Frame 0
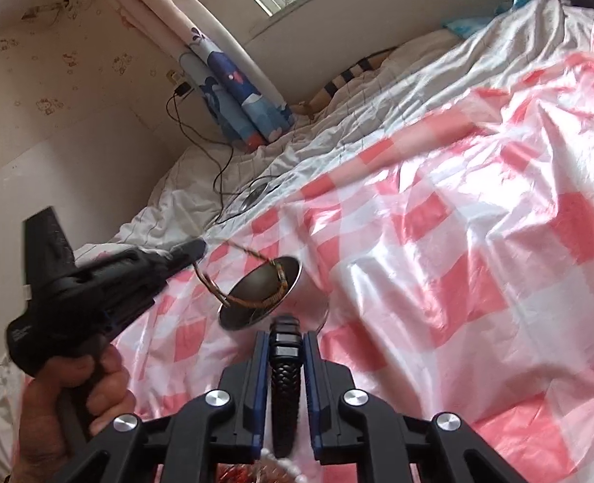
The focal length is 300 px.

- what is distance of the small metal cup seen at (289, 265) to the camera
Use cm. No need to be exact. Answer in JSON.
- {"answer_cm": 30}
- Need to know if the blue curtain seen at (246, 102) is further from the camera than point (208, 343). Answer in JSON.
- {"answer": true}
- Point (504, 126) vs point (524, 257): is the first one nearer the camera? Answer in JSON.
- {"answer": false}
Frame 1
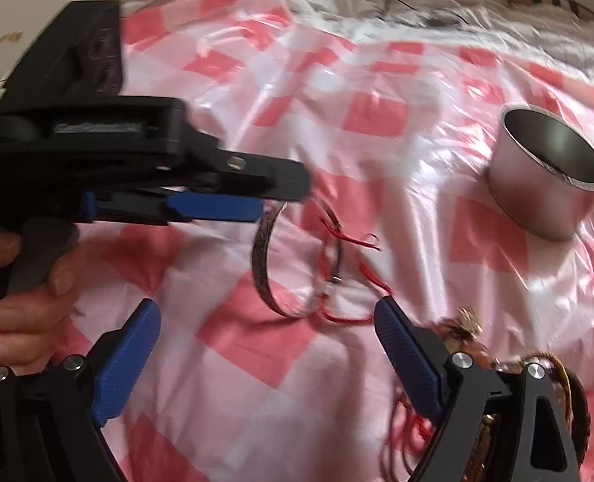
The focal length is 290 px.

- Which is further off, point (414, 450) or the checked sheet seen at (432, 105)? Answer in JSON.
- {"answer": "checked sheet seen at (432, 105)"}
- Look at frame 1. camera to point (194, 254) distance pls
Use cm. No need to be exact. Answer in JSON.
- {"answer_cm": 18}
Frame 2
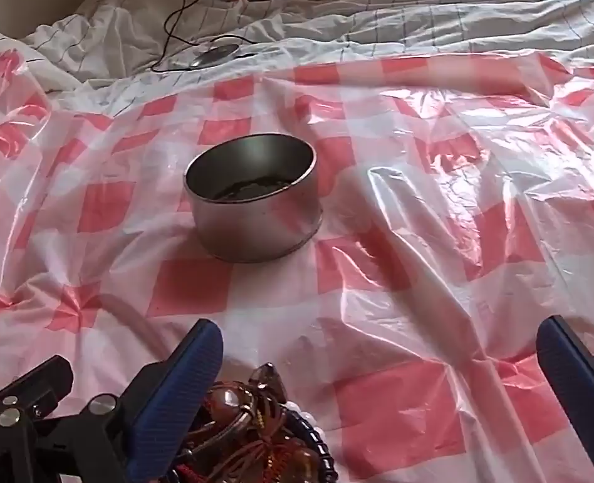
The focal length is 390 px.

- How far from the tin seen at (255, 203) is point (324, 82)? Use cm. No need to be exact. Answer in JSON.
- {"answer_cm": 29}
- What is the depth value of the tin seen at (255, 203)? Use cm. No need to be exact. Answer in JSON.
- {"answer_cm": 24}
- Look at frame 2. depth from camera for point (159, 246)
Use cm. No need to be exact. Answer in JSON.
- {"answer_cm": 29}
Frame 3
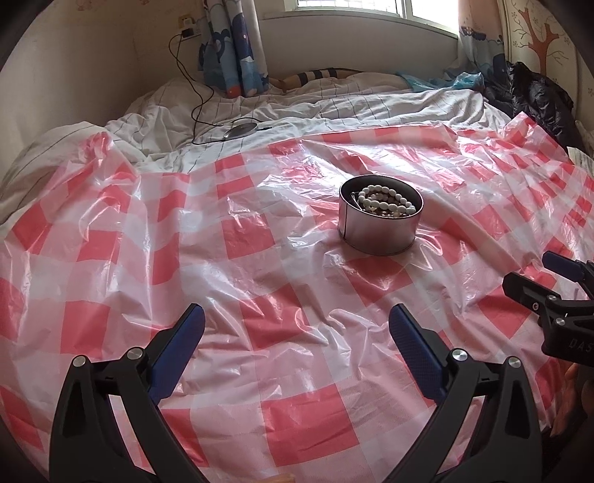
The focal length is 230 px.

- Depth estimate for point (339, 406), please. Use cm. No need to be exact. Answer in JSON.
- {"answer_cm": 13}
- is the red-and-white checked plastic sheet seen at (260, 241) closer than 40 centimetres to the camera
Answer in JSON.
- {"answer": true}
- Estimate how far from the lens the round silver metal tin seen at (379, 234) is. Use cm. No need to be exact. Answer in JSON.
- {"answer_cm": 22}
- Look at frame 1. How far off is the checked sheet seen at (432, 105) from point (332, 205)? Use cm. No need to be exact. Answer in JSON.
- {"answer_cm": 15}
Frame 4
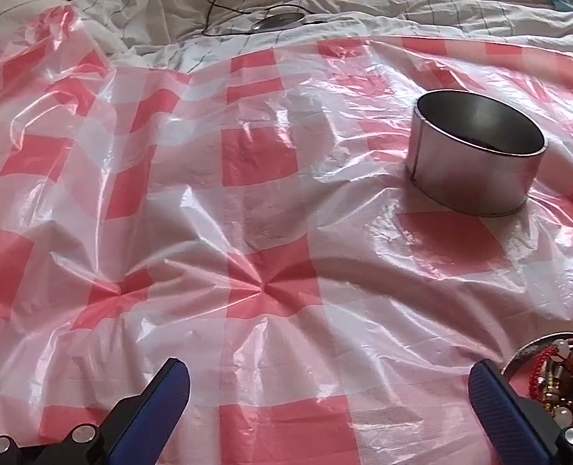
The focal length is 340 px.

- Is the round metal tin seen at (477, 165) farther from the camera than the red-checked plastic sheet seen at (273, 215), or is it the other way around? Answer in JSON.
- {"answer": "red-checked plastic sheet"}
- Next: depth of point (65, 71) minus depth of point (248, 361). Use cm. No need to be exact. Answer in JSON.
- {"answer_cm": 14}
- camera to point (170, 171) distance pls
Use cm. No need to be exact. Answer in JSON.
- {"answer_cm": 25}
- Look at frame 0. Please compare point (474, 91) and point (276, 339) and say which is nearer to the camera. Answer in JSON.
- {"answer": "point (276, 339)"}
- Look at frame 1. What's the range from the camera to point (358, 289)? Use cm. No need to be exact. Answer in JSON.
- {"answer_cm": 16}
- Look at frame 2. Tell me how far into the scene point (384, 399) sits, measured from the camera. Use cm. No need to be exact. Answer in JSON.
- {"answer_cm": 17}
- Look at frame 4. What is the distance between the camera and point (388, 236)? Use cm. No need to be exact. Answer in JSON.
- {"answer_cm": 20}
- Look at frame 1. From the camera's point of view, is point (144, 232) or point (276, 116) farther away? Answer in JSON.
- {"answer": "point (276, 116)"}
